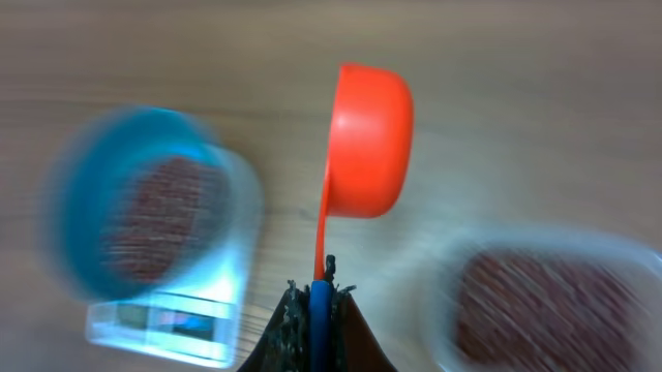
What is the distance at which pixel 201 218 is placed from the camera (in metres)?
0.323

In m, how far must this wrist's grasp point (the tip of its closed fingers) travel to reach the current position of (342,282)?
0.241

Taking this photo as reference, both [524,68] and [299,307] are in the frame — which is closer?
[299,307]

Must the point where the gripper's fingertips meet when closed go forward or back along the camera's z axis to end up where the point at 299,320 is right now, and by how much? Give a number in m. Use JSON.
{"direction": "back", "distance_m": 0.023}

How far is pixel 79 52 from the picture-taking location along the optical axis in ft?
1.662

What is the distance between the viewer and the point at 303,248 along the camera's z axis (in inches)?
13.58

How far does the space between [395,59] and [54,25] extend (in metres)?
0.554

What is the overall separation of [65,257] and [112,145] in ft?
0.352

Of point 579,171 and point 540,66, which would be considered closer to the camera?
point 579,171

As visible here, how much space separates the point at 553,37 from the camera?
1.129 ft

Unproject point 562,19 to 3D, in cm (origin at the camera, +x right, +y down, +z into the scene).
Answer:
(24.5, -17.3, 34.8)

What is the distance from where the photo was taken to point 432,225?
322 mm

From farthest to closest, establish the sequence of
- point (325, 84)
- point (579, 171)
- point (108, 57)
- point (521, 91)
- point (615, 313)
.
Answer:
1. point (108, 57)
2. point (325, 84)
3. point (521, 91)
4. point (579, 171)
5. point (615, 313)

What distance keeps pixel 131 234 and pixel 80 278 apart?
5.8 cm

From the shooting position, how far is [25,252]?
427 millimetres

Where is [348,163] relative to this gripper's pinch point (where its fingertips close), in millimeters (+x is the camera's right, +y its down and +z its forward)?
(7, -42, 23)

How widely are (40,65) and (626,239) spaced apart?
0.776 metres

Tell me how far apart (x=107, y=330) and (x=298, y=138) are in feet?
0.954

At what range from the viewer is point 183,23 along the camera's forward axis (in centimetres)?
47.1

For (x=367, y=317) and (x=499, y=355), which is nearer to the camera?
(x=499, y=355)

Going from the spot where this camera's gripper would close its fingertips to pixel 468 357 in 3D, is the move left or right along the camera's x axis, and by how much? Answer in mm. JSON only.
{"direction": "right", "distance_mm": 115}

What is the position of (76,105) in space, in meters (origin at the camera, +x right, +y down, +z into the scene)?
(-0.362, -0.113, 0.477)

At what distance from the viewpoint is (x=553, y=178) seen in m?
0.309

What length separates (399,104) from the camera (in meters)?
0.122

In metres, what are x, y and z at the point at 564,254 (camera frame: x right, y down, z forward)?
(0.182, 0.054, 0.257)

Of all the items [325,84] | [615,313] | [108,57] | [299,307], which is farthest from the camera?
[108,57]

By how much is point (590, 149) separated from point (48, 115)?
679 mm
